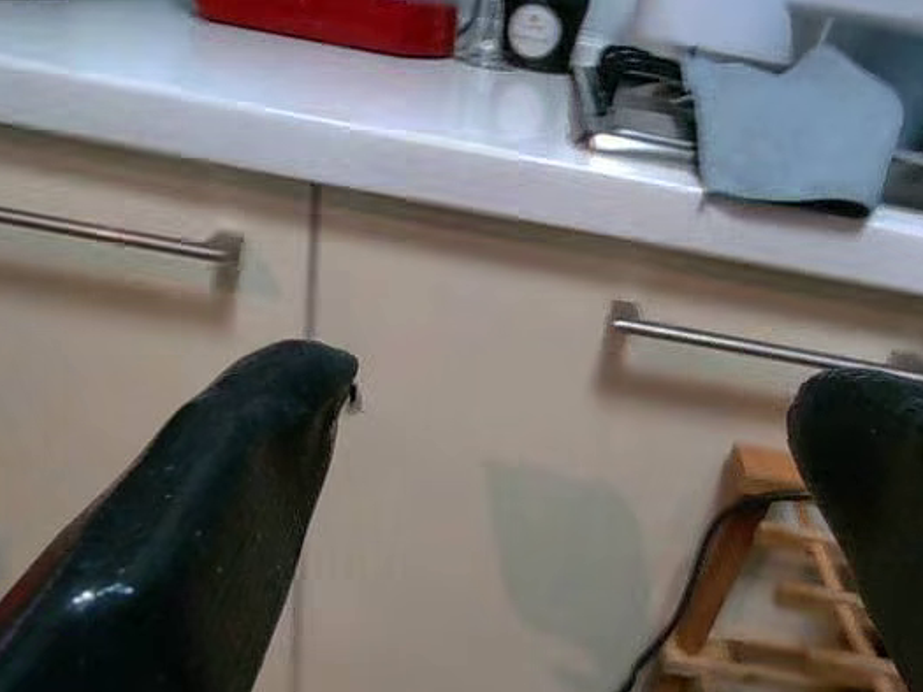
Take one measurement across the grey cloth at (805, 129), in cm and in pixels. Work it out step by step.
Actual size ≈ 12.3 cm
Opposite edges: (698, 129), (899, 129)
Size in pixels = 899 − 698 = 201 px
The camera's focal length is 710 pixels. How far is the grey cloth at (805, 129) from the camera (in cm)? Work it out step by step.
Distance from the camera = focal length × actual size / size in pixels = 710 × 12.3 / 201 = 43.4 cm
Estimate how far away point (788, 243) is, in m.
0.386
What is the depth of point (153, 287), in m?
0.443
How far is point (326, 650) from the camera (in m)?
0.576
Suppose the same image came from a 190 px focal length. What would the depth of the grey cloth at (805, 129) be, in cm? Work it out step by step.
Distance from the camera = focal length × actual size / size in pixels = 190 × 12.3 / 201 = 11.6 cm
